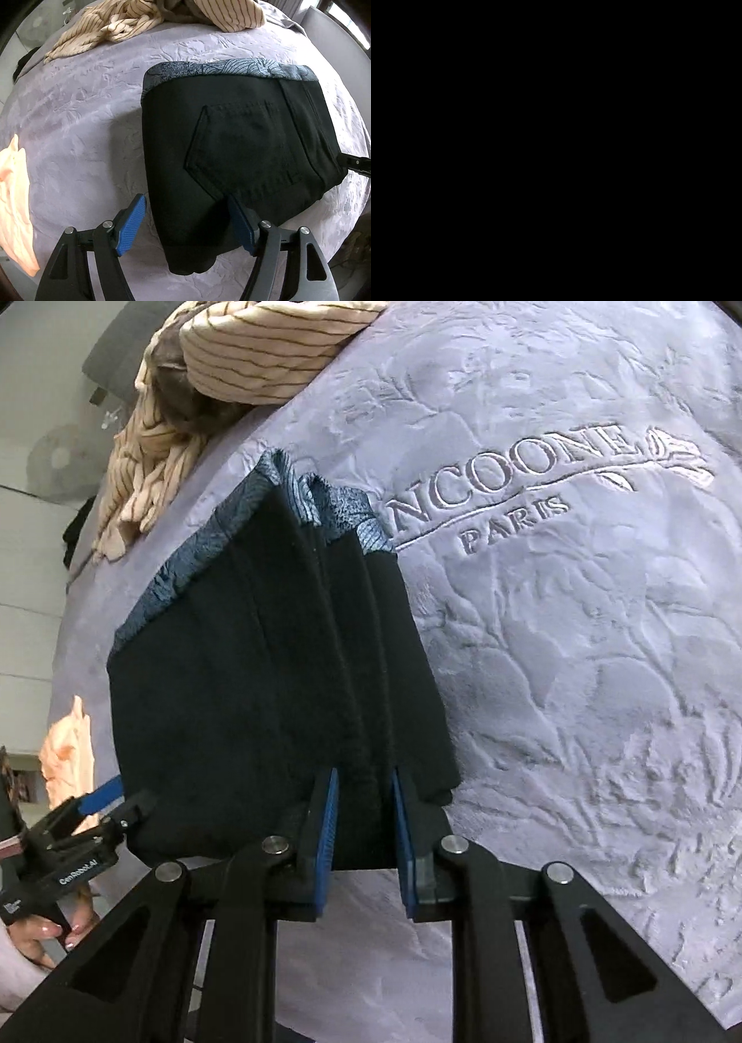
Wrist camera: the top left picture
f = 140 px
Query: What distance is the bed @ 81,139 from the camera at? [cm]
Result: 16.5
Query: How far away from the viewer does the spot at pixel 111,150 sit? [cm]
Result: 16.4
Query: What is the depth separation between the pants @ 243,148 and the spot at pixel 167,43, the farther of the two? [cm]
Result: 10.2
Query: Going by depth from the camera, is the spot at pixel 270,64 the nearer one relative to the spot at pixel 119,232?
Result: no
